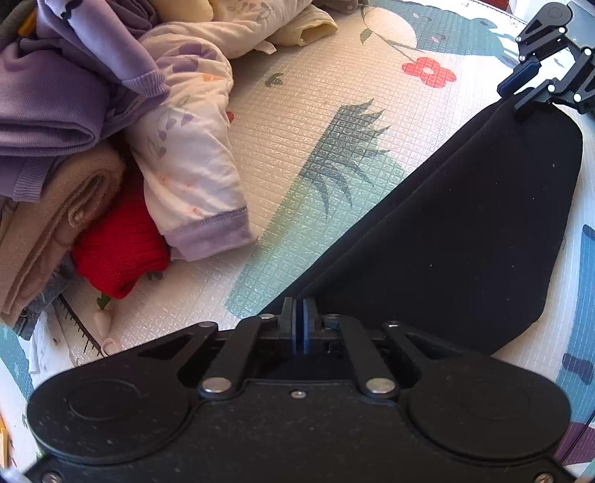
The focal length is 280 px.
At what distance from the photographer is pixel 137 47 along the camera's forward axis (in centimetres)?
11.9

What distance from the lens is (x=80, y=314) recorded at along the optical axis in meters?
0.21

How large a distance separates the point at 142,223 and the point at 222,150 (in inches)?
3.39

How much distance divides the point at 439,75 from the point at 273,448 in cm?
33.3

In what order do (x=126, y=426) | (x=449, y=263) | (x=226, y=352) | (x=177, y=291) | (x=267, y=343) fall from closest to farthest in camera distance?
(x=126, y=426) < (x=226, y=352) < (x=267, y=343) < (x=449, y=263) < (x=177, y=291)

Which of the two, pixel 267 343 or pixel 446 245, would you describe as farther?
pixel 446 245

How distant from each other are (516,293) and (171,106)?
0.27 m

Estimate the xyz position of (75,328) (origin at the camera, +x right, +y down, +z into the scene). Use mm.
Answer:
(-234, 92, 208)

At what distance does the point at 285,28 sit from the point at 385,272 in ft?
0.98

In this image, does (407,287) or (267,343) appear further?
(407,287)

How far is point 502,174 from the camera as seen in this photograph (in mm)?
168

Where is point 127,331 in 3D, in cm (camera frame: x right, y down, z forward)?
(-14.9, 7.9, 19.8)

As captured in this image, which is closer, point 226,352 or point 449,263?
point 226,352

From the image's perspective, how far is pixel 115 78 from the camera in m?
0.15

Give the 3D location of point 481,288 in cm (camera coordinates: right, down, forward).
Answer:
(11.8, 3.1, 14.9)

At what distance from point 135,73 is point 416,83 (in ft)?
0.84

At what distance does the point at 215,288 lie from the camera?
0.650 feet

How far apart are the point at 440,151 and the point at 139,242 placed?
0.24 metres

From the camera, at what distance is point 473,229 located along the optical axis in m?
0.16

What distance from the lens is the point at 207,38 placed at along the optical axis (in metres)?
0.20

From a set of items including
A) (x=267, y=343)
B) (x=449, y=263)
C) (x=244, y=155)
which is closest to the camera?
(x=267, y=343)

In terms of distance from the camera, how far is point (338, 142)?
0.22 meters

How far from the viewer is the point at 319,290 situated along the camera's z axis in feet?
0.54
